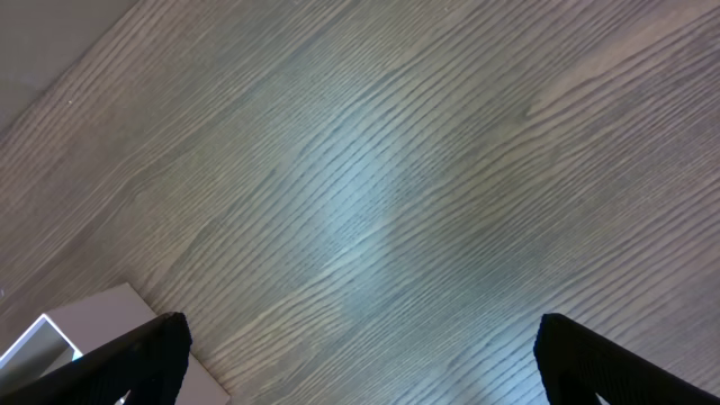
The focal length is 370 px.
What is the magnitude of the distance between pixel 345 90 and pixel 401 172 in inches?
4.21

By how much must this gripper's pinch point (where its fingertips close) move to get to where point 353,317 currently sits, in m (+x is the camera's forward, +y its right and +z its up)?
(0.310, -0.003, -0.095)

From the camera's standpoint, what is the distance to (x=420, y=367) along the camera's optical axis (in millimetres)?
398

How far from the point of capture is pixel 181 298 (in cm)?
43.1

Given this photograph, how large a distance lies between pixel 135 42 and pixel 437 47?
347 mm

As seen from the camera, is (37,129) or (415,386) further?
(37,129)

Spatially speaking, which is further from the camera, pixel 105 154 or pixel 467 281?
pixel 105 154

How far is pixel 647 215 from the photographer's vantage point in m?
0.361

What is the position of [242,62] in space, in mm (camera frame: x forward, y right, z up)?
(409, -128, 156)

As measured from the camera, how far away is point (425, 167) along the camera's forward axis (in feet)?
1.270

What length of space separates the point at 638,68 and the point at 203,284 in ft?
1.695

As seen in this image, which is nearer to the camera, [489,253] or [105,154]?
[489,253]

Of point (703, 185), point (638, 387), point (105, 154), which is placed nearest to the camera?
point (638, 387)

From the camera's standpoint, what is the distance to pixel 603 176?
364 millimetres

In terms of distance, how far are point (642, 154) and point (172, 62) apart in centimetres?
51.4

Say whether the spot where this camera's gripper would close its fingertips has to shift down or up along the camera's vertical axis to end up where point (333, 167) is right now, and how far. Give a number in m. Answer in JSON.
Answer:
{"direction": "up", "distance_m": 0.072}

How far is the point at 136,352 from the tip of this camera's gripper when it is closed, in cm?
5.0

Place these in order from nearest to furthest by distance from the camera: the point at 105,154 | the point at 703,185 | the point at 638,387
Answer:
the point at 638,387
the point at 703,185
the point at 105,154

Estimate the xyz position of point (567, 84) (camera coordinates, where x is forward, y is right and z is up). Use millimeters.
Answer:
(365, 213, 117)

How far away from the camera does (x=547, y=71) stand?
36.7 cm

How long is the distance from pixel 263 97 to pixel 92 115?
21.6cm

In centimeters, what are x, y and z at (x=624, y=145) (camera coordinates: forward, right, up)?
(36.1, 26.8, 5.5)

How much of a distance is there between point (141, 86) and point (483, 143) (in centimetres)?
39.5

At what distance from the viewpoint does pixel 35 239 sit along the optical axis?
453 mm

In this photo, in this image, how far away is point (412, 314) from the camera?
396 mm

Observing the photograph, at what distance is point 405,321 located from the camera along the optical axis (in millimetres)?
397

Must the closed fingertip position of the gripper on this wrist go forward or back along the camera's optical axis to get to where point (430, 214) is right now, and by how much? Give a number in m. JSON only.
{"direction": "forward", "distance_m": 0.294}
